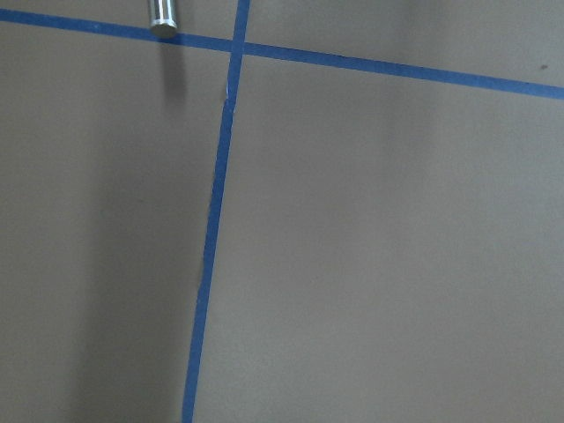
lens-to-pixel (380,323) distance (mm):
345
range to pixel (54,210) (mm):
337
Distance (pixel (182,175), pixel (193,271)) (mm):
81
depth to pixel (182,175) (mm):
340
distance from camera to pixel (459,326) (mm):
347
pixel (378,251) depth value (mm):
345
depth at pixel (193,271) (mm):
341
